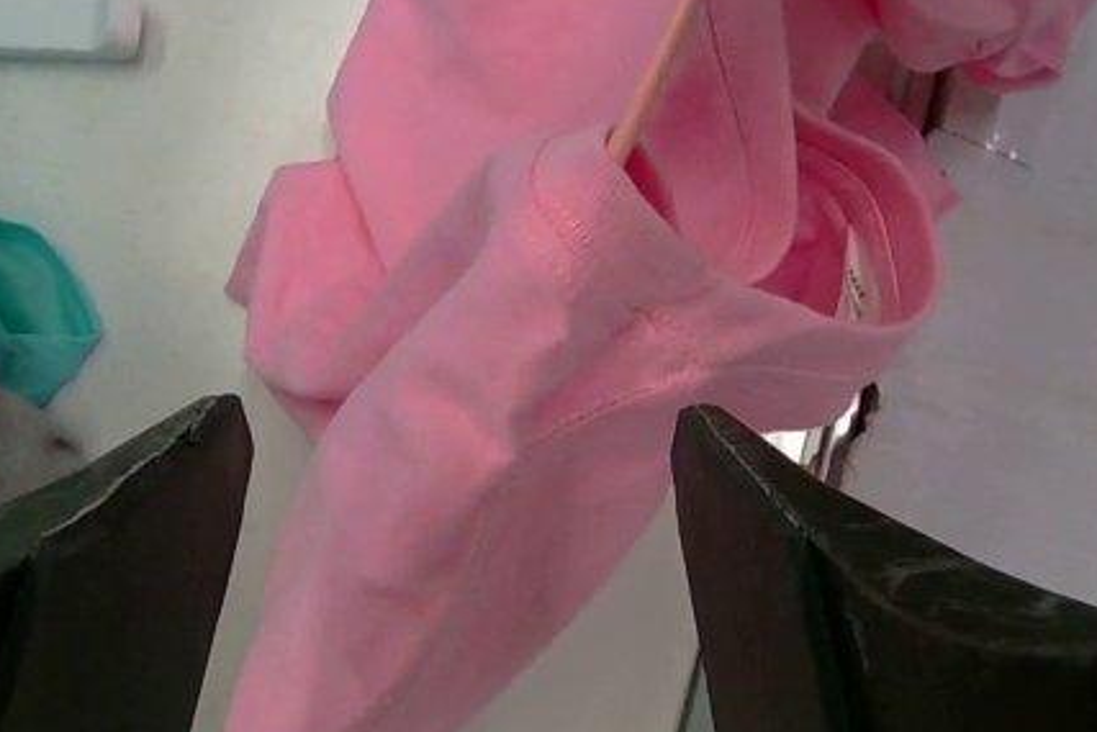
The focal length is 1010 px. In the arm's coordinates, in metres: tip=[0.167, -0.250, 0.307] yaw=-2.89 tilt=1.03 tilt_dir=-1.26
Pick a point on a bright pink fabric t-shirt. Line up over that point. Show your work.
Bright pink fabric t-shirt: at (491, 314)
Where the gripper would land: (484, 432)
Gap right in the picture ≈ 0.002 m
Gap up in the picture ≈ 0.021 m
Picture right, in the arm's axes = (cos(yaw), sin(yaw)) = (cos(-2.89), sin(-2.89)) = (-0.969, -0.249)
Picture up, in the arm's axes = (-sin(yaw), cos(yaw)) = (0.249, -0.969)
Move = gap right * picture right + gap up * picture up = 0.002 * (-0.969, -0.249) + 0.021 * (0.249, -0.969) = (0.003, -0.021) m
New position = tip + move = (0.167, -0.250) + (0.003, -0.021) = (0.170, -0.271) m
Distance to move = sqrt(0.003^2 + (-0.021)^2) = 0.021 m
Lined up to begin with (within 0.02 m)? 0.021 >= 0.02, so no
